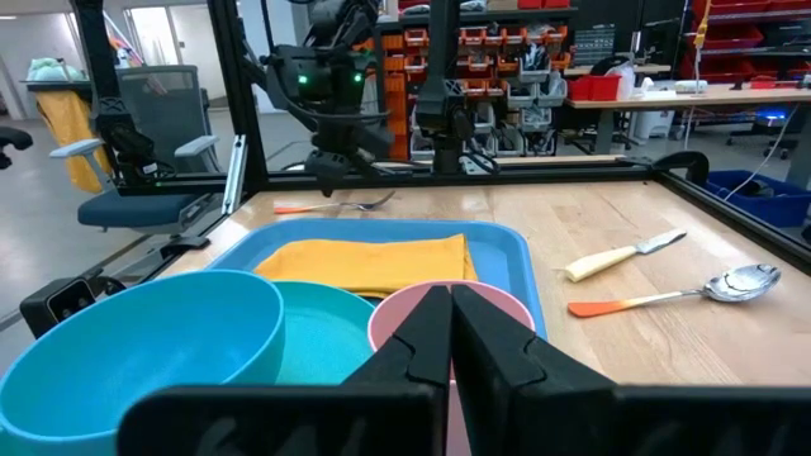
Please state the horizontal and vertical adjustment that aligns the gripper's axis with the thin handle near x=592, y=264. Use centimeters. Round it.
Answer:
19 cm to the right / 14 cm down
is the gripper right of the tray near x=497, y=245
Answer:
no
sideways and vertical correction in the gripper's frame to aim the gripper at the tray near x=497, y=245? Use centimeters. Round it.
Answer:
10 cm to the right / 14 cm down
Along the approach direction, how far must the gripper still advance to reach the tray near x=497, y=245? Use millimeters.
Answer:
about 375 mm
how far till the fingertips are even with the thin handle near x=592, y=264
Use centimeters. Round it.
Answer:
about 31 cm
